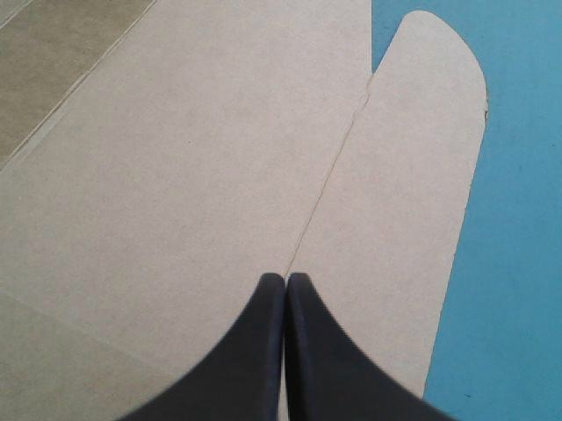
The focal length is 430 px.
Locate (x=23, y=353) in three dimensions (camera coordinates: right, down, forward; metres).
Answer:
(-0.136, 0.087, 0.232)

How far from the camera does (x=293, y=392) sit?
8.8 centimetres

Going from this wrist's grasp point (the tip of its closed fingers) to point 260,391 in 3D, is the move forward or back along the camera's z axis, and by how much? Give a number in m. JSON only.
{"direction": "back", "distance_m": 0.056}

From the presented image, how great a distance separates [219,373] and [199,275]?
19.8 centimetres

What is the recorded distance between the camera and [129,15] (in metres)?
0.347

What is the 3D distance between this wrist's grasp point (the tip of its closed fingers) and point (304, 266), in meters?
0.157

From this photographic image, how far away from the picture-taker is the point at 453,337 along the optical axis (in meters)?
0.272

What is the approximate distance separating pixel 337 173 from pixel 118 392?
19.4 centimetres

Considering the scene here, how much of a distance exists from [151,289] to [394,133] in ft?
0.696

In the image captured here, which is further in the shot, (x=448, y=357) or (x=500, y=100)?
(x=500, y=100)

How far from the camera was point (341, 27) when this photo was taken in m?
0.388

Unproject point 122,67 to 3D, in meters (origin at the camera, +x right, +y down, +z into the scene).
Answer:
(-0.116, -0.091, 0.324)

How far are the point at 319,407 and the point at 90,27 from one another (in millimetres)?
348

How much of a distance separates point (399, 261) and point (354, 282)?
0.119ft

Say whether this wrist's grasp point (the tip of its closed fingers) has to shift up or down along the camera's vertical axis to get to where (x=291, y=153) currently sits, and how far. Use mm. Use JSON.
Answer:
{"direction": "up", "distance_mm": 59}

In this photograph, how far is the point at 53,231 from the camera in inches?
10.38

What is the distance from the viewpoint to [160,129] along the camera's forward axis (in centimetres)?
30.7

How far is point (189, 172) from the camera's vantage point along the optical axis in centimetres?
29.5

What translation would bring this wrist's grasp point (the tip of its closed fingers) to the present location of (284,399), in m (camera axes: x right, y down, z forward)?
(0.001, 0.076, 0.104)

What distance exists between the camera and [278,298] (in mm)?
102

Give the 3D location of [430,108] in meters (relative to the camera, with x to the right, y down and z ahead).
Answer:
(0.124, -0.067, 0.358)

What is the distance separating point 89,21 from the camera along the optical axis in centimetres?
33.7

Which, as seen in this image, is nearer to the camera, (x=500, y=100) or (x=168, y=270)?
(x=168, y=270)

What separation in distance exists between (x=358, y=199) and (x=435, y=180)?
0.211 feet

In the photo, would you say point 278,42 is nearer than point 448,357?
No
